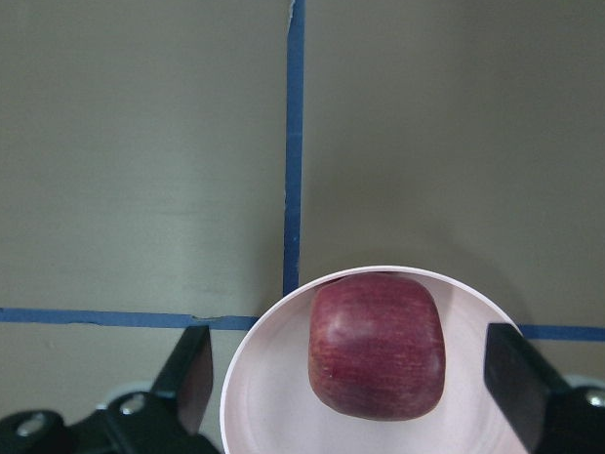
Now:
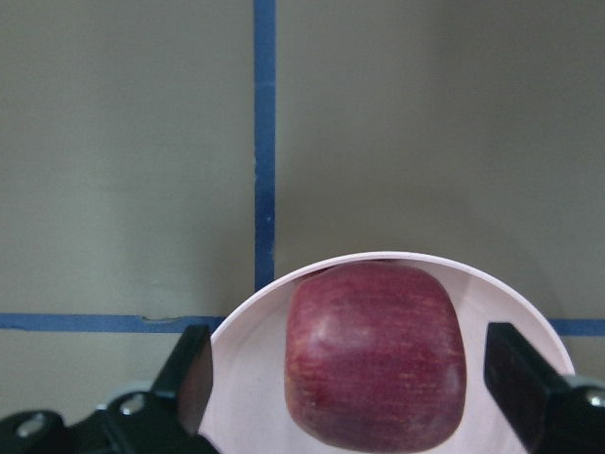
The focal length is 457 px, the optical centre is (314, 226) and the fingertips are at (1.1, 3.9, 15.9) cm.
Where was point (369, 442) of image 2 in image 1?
[372, 407]
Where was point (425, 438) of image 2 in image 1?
[414, 405]
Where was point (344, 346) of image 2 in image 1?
[354, 333]
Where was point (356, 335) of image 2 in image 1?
[363, 326]
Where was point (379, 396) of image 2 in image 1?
[379, 370]
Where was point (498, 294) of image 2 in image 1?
[476, 302]
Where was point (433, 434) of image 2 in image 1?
[420, 402]
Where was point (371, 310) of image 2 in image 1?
[374, 308]
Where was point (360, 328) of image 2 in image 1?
[366, 321]
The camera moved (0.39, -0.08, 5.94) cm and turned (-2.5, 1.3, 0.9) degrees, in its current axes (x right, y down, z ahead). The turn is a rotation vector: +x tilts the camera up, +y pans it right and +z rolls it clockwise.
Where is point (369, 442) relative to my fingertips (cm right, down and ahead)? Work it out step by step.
Same point in image 1: (372, 407)
Lens distortion: small
With the camera's turn undone = (372, 407) rotated by (2.5, -1.3, -0.9) degrees = (363, 383)
Shift in y = 383 - 442 = -59 px
Pixels from centre = 383 - 226 = 157 px
Depth = (focal length · move down - pixels from centre · move ahead) / shift = (457 · (-0.08) - 157 · 5.94) / (-59) = (-36.56 - 932.58) / (-59) = -969.14 / (-59) = 16.4 cm
Right of the camera = (x - centre x) · depth / focal length = (369 - 314) · 16.4 / 457 = 2.0 cm
Down from the camera = (y - centre y) · depth / focal length = (442 - 226) · 16.4 / 457 = 7.8 cm
Offset = (right, down, depth) - fingertips = (2.0, 7.8, 16.4) - (1.1, 3.9, 15.9) = (0.9, 3.9, 0.5) cm
Between the fingers? no
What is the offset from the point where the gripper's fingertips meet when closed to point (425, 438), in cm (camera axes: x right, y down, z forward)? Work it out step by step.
Same point in image 1: (414, 405)
Lens distortion: small
With the camera's turn undone = (414, 405) rotated by (2.5, -1.3, -0.9) degrees = (404, 380)
Shift in y = 380 - 438 = -58 px
Pixels from centre = 380 - 226 = 154 px
Depth = (focal length · move down - pixels from centre · move ahead) / shift = (457 · (-0.08) - 154 · 5.94) / (-58) = (-36.56 - 914.76) / (-58) = -951.32 / (-58) = 16.4 cm
Right of the camera = (x - centre x) · depth / focal length = (425 - 314) · 16.4 / 457 = 4.0 cm
Down from the camera = (y - centre y) · depth / focal length = (438 - 226) · 16.4 / 457 = 7.6 cm
Offset = (right, down, depth) - fingertips = (4.0, 7.6, 16.4) - (1.1, 3.9, 15.9) = (2.9, 3.7, 0.5) cm
Between the fingers? no
